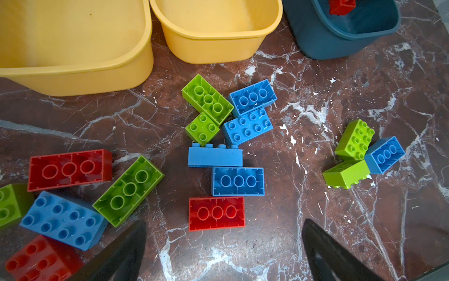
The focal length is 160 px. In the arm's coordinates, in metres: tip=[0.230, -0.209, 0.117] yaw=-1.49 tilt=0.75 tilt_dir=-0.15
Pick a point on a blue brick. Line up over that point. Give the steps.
Blue brick: pixel (59, 217)
Spot straight below the gripper: (205, 208)
Gap right in the picture ≈ -0.141 m
Gap up in the picture ≈ -0.003 m
Picture right, in the arm's axes = (cos(yaw), sin(yaw)) = (cos(-1.49), sin(-1.49)) = (0.081, -0.997)
Picture up, in the arm's axes = (-sin(yaw), cos(yaw)) = (0.997, 0.081)
Move = gap right * picture right + gap up * picture up = -0.141 * (0.081, -0.997) + (-0.003) * (0.997, 0.081) = (-0.014, 0.140) m
Target = tip + move = (0.230, -0.209) + (-0.014, 0.140) = (0.216, -0.069) m
Length of the move = sqrt((-0.014)^2 + 0.140^2) = 0.141 m
Lined up already (within 0.02 m)? 0.141 >= 0.02, so no
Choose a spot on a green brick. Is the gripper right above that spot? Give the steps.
Green brick: pixel (117, 203)
Spot straight below the gripper: (205, 208)
Gap right in the picture ≈ -0.093 m
Gap up in the picture ≈ 0.009 m
Picture right, in the arm's axes = (cos(yaw), sin(yaw)) = (cos(-1.49), sin(-1.49)) = (0.081, -0.997)
Picture up, in the arm's axes = (-sin(yaw), cos(yaw)) = (0.997, 0.081)
Move = gap right * picture right + gap up * picture up = -0.093 * (0.081, -0.997) + 0.009 * (0.997, 0.081) = (0.001, 0.093) m
Target = tip + move = (0.230, -0.209) + (0.001, 0.093) = (0.231, -0.116) m
Length of the move = sqrt(0.001^2 + 0.093^2) = 0.093 m
Lined up (within 0.02 m)? 0.093 >= 0.02, so no
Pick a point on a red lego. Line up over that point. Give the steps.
Red lego: pixel (214, 213)
Spot straight below the gripper: (205, 208)
Gap right in the picture ≈ 0.011 m
Gap up in the picture ≈ -0.005 m
Picture right, in the arm's axes = (cos(yaw), sin(yaw)) = (cos(-1.49), sin(-1.49)) = (0.081, -0.997)
Picture up, in the arm's axes = (-sin(yaw), cos(yaw)) = (0.997, 0.081)
Move = gap right * picture right + gap up * picture up = 0.011 * (0.081, -0.997) + (-0.005) * (0.997, 0.081) = (-0.004, -0.011) m
Target = tip + move = (0.230, -0.209) + (-0.004, -0.011) = (0.226, -0.220) m
Length of the move = sqrt((-0.004)^2 + (-0.011)^2) = 0.012 m
Lined up already (within 0.02 m)? 0.012 < 0.02, so yes
